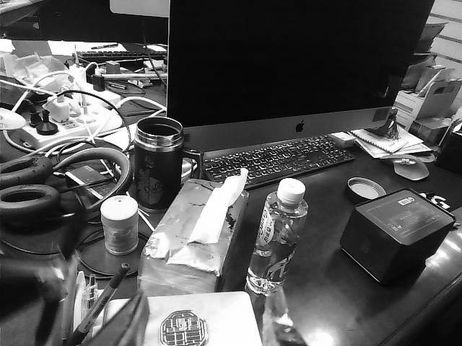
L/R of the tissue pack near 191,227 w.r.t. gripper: left
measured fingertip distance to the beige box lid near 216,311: 275 millimeters
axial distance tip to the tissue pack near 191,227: 274 millimeters
